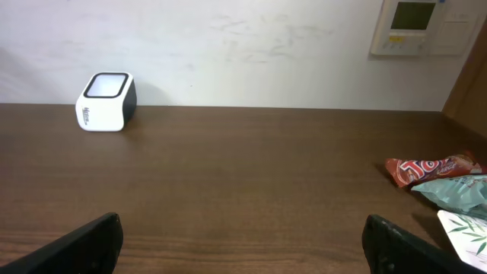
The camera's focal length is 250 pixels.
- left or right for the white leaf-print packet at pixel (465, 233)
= right
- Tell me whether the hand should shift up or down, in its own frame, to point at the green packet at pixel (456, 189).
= down
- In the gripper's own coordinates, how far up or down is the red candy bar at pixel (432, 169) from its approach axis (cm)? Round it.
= 13 down
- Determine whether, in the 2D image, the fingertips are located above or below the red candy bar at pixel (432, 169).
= below
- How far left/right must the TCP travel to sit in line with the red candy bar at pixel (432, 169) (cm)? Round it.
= 29 right
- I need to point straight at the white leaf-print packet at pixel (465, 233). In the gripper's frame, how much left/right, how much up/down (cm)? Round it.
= 25 right, 14 down
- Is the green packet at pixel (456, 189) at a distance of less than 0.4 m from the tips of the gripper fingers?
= yes
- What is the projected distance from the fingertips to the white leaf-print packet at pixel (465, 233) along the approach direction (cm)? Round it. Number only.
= 14
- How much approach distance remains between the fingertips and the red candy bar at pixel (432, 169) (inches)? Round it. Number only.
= 10
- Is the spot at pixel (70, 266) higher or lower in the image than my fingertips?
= lower
